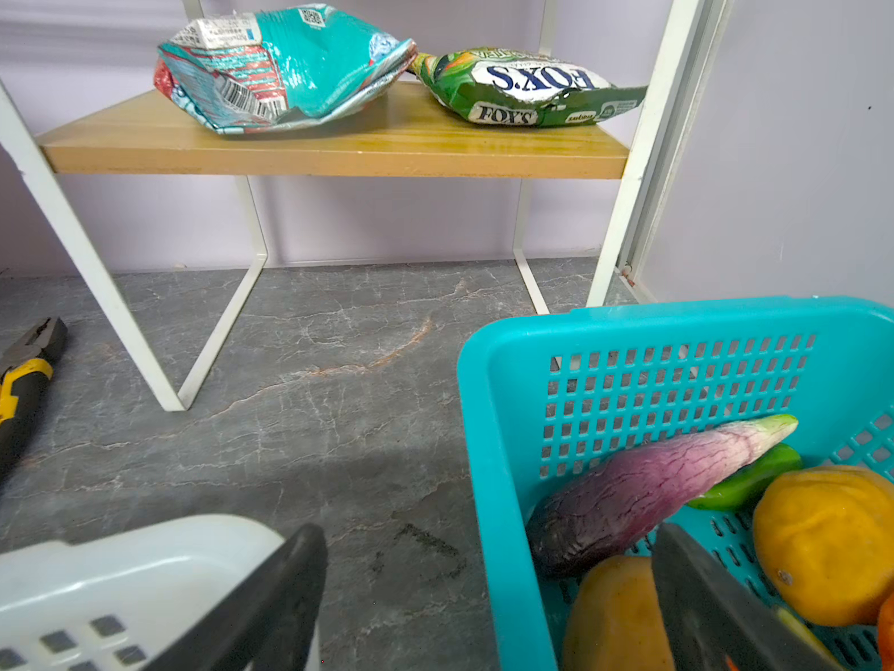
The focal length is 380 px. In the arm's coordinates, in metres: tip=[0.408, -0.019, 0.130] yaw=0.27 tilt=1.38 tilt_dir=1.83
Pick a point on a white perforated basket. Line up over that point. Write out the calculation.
White perforated basket: at (53, 612)
Spot straight below the gripper: (483, 569)
Error right in the picture ≈ -0.111 m
Error up in the picture ≈ -0.007 m
Picture right, in the arm's axes = (cos(yaw), sin(yaw)) = (cos(0.27), sin(0.27)) = (0.964, 0.267)
Picture up, in the arm's axes = (-sin(yaw), cos(yaw)) = (-0.267, 0.964)
Move = error right × picture right + error up × picture up = -0.111 × (0.964, 0.267) + (-0.007) × (-0.267, 0.964) = (-0.105, -0.036) m
New position = tip + move = (0.408, -0.019) + (-0.105, -0.036) = (0.303, -0.055) m
Length of the move = √((-0.105)² + (-0.036)²) = 0.111 m
Lined up already (within 0.02 m)? 0.111 ≥ 0.02, so no
